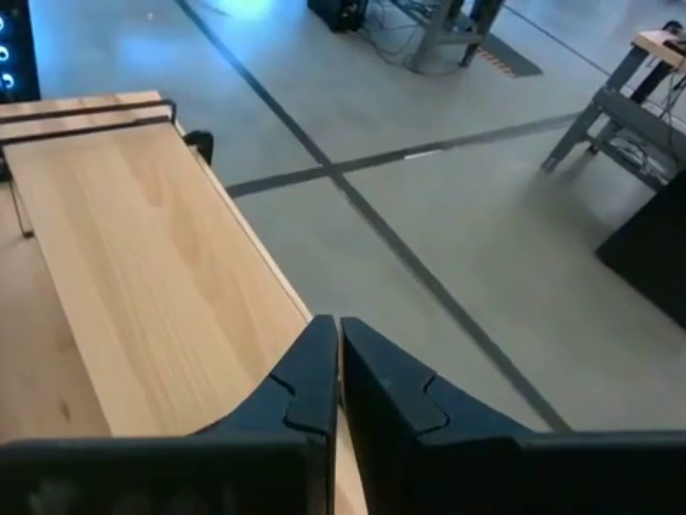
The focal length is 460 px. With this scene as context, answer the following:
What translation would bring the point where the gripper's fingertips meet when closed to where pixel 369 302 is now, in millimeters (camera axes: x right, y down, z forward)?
(96, 154, 1701)

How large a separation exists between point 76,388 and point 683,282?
252.5cm

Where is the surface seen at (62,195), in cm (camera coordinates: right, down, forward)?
(-29.6, -6.6, 46.8)

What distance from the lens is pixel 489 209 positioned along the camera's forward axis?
2.493 meters

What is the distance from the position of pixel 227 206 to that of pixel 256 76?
2.478 meters

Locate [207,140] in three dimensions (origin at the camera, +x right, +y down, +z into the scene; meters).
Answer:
(-0.236, -0.203, 0.797)

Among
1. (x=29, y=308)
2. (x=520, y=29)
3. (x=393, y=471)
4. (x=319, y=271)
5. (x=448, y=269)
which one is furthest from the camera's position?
(x=520, y=29)

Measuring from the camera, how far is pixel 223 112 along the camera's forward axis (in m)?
2.431

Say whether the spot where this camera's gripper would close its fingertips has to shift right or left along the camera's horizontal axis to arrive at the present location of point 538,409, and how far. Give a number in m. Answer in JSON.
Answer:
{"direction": "right", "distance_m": 0.693}

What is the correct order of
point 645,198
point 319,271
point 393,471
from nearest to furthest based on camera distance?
point 393,471 < point 319,271 < point 645,198

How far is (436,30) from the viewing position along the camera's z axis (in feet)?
11.103

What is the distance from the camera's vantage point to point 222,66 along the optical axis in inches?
107.69

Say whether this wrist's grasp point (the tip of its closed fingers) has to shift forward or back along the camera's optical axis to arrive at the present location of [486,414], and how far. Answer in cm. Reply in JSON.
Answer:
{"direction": "back", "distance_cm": 4.2}

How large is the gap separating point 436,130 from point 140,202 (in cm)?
262.1

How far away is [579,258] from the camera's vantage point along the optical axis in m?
2.431

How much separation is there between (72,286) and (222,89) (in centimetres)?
241.5

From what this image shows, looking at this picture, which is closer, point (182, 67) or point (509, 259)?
point (509, 259)

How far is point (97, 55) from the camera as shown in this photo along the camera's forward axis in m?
2.443

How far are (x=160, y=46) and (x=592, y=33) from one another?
14.180 ft

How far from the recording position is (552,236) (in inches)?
97.86

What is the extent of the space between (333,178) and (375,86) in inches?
43.54

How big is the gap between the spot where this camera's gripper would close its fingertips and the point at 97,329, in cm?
35.3

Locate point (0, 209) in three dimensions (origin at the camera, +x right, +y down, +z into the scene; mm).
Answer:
(-473, -66, 603)

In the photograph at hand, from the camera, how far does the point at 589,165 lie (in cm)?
314.1

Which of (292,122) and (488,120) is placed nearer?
(292,122)

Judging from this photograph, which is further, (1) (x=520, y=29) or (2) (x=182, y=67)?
(1) (x=520, y=29)

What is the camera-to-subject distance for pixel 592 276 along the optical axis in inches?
93.04
